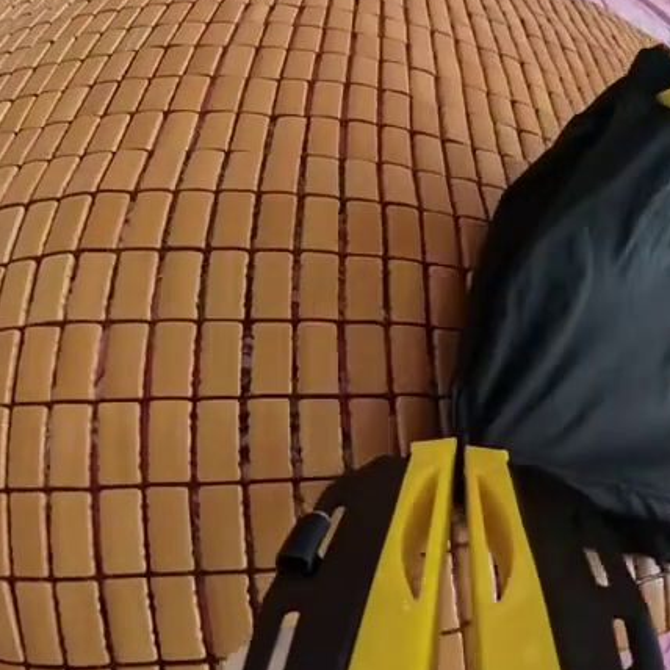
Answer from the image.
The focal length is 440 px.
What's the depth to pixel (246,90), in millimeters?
333 millimeters
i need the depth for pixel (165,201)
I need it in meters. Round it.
0.28 meters
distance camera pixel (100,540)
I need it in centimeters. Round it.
20 centimeters
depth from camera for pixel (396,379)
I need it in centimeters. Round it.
25 centimeters
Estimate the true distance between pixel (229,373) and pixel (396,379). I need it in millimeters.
91 millimeters
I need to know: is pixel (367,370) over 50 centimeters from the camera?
no
